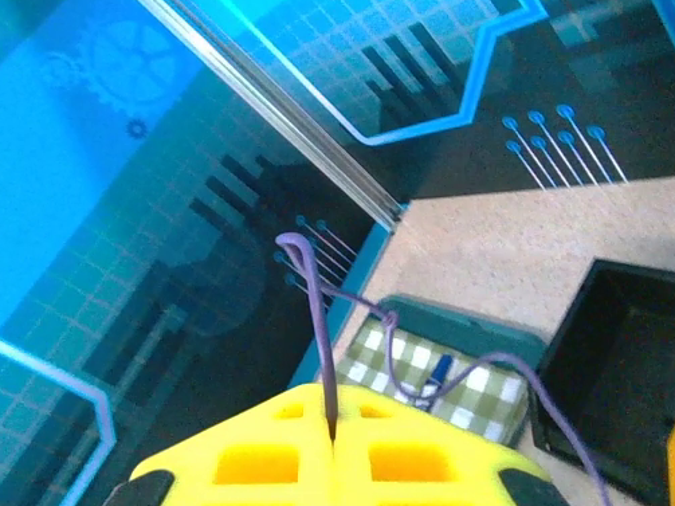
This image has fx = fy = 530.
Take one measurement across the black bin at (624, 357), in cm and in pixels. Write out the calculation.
True size ≈ 16.9 cm
Edge pixels: (597, 463), (654, 270)
Size in the image = √((654 - 597)² + (463 - 270)²) = 201 px
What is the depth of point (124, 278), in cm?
71.8
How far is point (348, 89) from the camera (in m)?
0.76
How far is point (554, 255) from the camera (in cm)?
63.5
